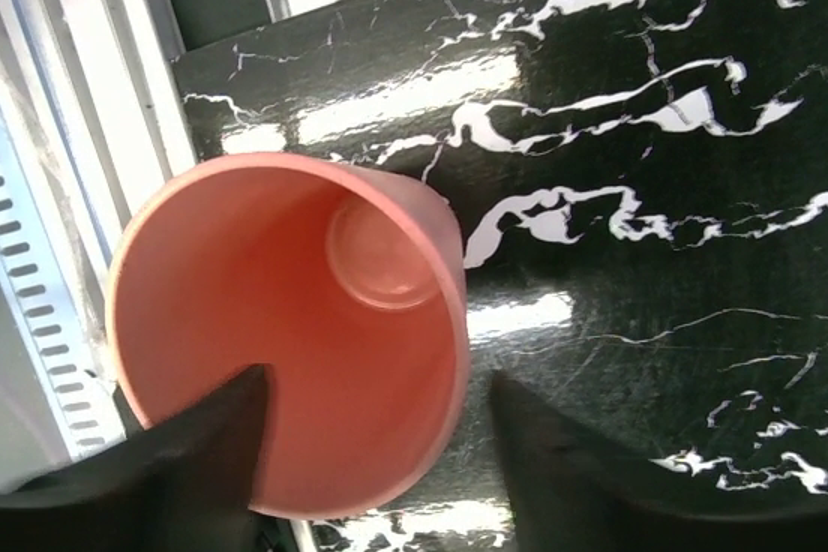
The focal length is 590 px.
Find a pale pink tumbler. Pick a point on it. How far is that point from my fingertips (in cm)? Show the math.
Where the fingertips would meet: at (378, 387), depth ~ 14.9 cm
Pale pink tumbler: at (281, 276), depth ~ 21.9 cm
Ahead = object depth - fingertip depth = 21.9 - 14.9 = 7.0 cm
Right of the fingertips ~ -3.7 cm
Down from the fingertips ~ -3.2 cm
Total distance = sqrt(ahead**2 + right**2 + down**2) = sqrt(7.0**2 + (-3.7)**2 + (-3.2)**2) = 8.5 cm
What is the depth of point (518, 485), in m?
0.115
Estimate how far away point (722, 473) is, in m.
0.248
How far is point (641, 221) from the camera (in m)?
0.226
